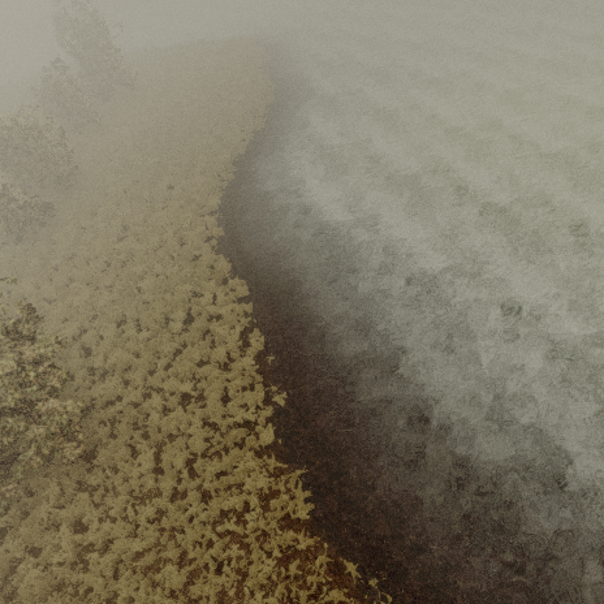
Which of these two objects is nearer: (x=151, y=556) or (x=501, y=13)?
(x=151, y=556)

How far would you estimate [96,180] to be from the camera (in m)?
24.2

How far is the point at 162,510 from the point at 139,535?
0.72 metres

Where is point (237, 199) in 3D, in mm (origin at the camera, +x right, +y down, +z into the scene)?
(-3268, -5261, 21011)

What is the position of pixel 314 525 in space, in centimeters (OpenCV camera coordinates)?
(32, 549, 1067)

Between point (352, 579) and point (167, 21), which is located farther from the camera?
point (167, 21)

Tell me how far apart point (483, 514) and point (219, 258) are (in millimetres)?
13211

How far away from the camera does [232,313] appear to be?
51.3ft

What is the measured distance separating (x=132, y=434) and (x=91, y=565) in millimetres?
3370

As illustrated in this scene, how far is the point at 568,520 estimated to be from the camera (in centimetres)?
983

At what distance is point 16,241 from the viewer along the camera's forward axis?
2091 centimetres

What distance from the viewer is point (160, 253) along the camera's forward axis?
18.8 m

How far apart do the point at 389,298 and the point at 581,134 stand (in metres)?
14.7

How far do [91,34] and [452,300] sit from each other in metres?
30.2

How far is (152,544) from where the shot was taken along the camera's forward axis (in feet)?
35.8

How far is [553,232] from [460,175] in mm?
5384

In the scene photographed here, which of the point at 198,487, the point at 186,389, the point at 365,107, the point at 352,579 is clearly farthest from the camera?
the point at 365,107

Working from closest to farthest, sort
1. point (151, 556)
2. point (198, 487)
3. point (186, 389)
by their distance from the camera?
point (151, 556) → point (198, 487) → point (186, 389)

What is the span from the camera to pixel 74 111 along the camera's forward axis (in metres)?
28.2

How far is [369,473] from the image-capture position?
1126cm

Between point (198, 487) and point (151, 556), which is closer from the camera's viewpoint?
point (151, 556)
